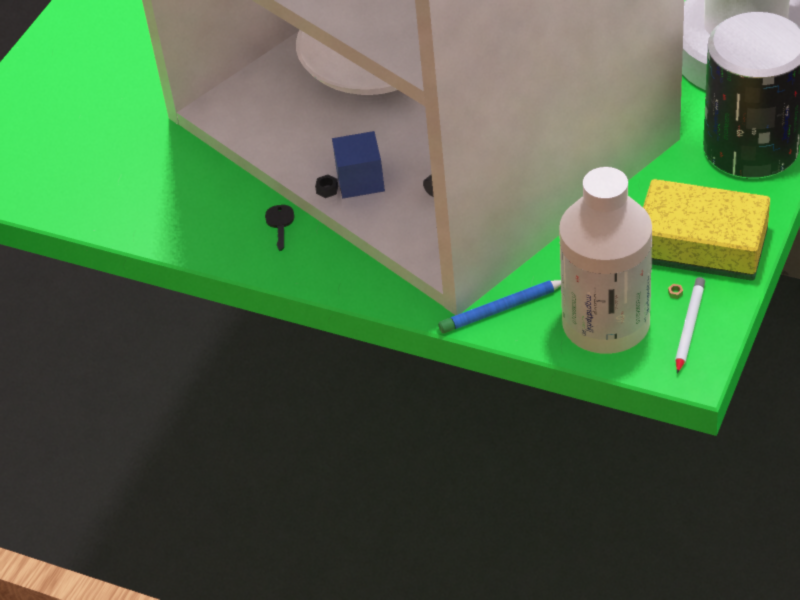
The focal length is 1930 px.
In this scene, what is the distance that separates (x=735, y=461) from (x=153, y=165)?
2.653 feet

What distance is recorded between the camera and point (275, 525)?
2057 mm

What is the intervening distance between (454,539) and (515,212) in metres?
0.702

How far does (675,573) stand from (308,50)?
717 millimetres

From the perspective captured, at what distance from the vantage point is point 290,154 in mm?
1527

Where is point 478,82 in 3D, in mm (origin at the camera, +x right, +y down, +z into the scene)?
(52, -145, 1283)

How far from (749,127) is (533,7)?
0.243 meters

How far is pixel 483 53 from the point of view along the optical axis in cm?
127.0

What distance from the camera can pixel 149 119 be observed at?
1.590 m

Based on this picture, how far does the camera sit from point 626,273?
131.9cm

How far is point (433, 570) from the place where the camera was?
2.001 metres

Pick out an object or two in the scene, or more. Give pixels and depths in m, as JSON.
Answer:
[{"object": "bottle", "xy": [605, 265], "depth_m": 1.310}, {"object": "pen", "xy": [498, 306], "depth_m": 1.405}]

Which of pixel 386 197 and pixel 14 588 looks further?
pixel 386 197

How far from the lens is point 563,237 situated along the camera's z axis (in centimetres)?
132.2

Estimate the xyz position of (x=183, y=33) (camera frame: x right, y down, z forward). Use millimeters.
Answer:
(-172, -212, 1532)

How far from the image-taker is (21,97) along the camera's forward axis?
5.324 feet

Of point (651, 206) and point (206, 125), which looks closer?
point (651, 206)

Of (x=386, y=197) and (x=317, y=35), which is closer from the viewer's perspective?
(x=317, y=35)
